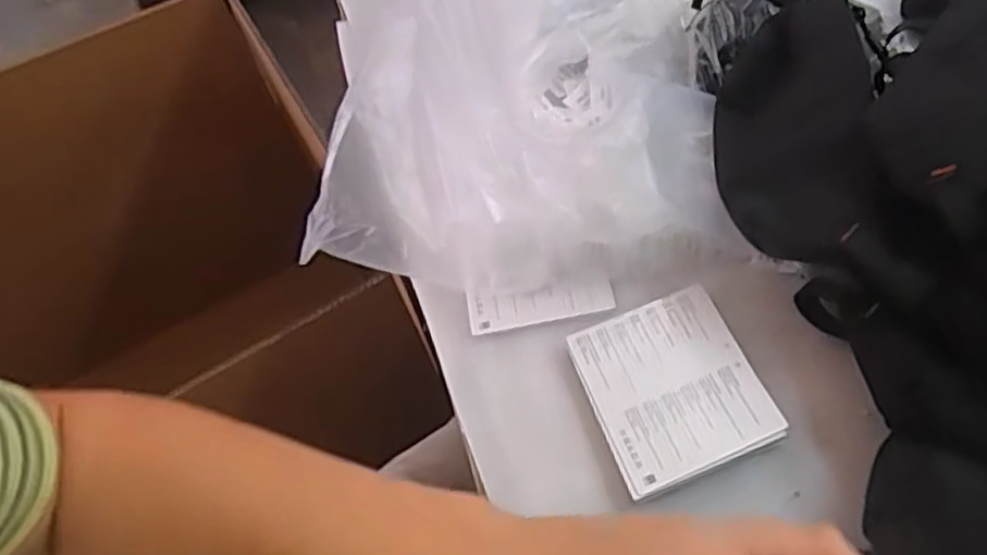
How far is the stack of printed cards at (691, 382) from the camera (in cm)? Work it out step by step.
Endpoints: (640, 306), (713, 470)
Real span ≈ 10.1 cm
Span in pixels = √((713 − 640)² + (470 − 306)²) = 180 px
Focal length ≈ 790 px
Depth = focal length × real span ÷ span in pixels = 790 × 10.1 ÷ 180 = 44.3 cm
